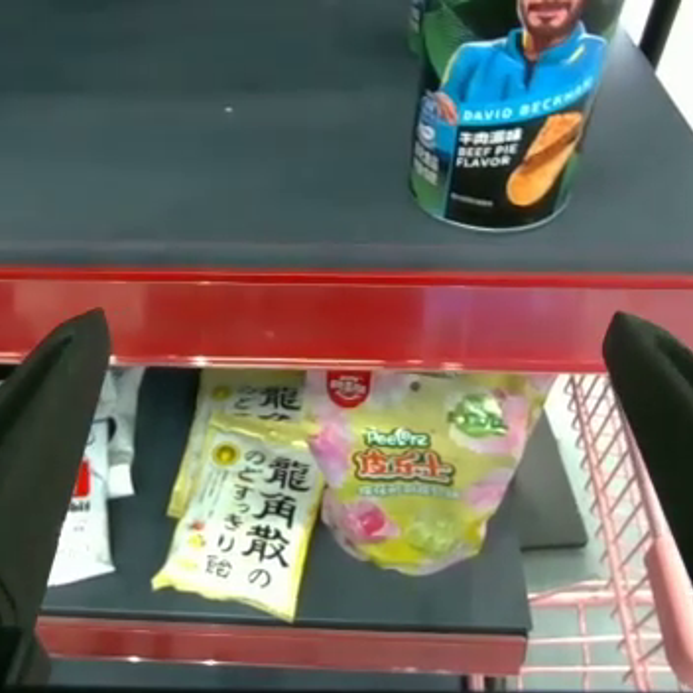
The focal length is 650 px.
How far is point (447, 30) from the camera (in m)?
0.213
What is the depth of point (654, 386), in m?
0.111
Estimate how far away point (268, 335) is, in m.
0.257
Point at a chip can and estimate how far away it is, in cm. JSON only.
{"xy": [514, 52], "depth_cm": 20.4}
